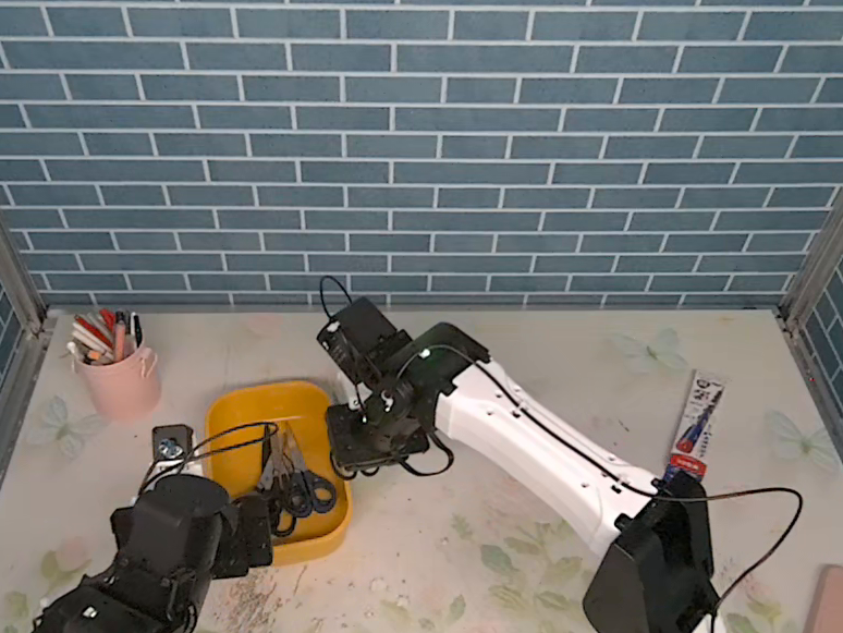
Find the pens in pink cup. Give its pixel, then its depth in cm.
(106, 337), 106.4 cm
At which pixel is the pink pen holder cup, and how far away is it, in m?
(127, 389), 1.071 m
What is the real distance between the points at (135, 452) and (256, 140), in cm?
44.2
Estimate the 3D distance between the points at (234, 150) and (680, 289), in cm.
71.2
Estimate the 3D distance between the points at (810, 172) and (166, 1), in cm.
86.1
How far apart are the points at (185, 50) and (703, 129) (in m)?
0.66
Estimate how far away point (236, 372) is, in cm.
115.9
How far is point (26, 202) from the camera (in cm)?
111.7
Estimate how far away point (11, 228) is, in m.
1.14
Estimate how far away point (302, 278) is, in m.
1.23
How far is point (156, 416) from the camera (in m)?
1.11
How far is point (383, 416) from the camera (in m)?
0.69
